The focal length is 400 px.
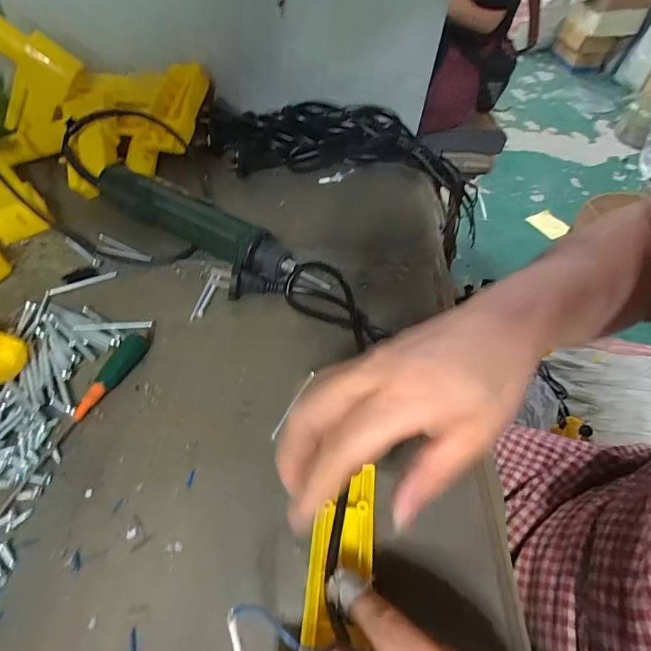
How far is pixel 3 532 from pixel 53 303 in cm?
17.9

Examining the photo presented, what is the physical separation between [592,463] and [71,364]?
0.449m

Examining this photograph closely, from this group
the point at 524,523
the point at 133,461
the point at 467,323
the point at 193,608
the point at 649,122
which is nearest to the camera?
the point at 467,323

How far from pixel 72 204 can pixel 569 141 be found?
2.476 metres

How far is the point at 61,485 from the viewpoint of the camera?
248 mm

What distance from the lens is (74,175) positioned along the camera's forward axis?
40.6cm

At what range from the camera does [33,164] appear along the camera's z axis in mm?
441

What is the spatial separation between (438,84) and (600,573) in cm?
91.4

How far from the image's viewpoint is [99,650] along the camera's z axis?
200 millimetres

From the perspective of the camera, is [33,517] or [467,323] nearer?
[467,323]

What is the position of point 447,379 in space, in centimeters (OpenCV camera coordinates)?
(5.2, 2.3, 16.9)

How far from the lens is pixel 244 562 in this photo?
8.97 inches

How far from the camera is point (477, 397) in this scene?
0.563ft

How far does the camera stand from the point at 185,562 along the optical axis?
22.7 cm

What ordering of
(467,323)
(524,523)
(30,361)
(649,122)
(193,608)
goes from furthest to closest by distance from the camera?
(649,122), (524,523), (30,361), (193,608), (467,323)

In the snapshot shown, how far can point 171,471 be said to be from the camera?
10.16 inches

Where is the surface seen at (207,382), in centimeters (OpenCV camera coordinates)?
(-8.9, 4.3, 29.9)

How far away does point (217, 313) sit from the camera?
1.100ft

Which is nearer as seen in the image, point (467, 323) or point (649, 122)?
point (467, 323)

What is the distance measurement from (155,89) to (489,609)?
1.905 ft

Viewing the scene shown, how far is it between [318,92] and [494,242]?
4.304 ft

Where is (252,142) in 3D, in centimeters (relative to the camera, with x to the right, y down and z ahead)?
(-8.9, -22.3, 48.2)

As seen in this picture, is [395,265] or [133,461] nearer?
[133,461]
